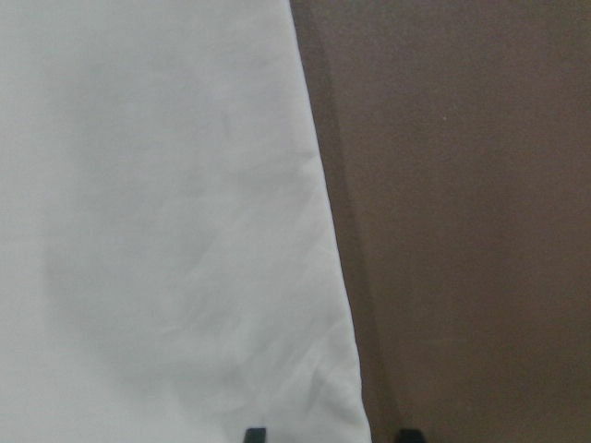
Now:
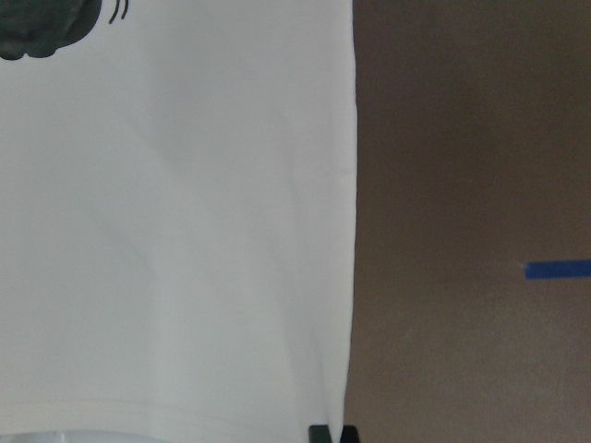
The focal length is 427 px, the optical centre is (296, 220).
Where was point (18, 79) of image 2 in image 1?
out of view
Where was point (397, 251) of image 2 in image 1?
out of view
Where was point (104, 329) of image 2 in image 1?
out of view
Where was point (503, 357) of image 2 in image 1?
out of view
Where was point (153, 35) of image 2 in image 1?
out of view
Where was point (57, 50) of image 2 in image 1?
out of view
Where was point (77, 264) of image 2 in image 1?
out of view
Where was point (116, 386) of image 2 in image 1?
out of view
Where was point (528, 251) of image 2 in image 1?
out of view
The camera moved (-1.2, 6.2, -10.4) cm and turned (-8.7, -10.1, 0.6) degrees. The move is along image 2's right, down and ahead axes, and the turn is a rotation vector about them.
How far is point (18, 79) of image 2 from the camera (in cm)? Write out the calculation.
Same point in image 1: out of view, so can't triangulate
Depth ~ 26.2 cm
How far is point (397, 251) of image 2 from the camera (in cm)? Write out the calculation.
Same point in image 1: out of view, so can't triangulate
Depth ~ 26.3 cm
